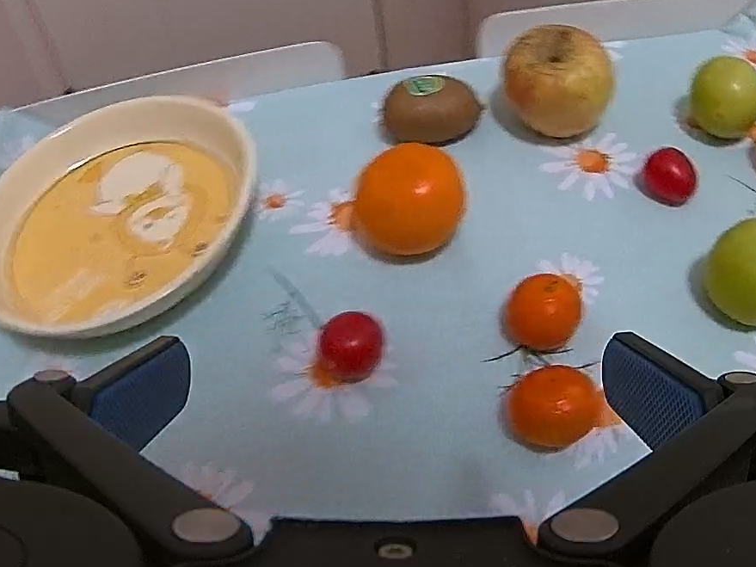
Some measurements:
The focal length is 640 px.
> Does the width of the tomato at pixel (351, 344) fall short of 6cm?
A) No B) Yes
B)
> Which direction, right or left, would a robot push the tomato at pixel (351, 344) to get it to the mandarin at pixel (553, 406)?
A) left B) right
B)
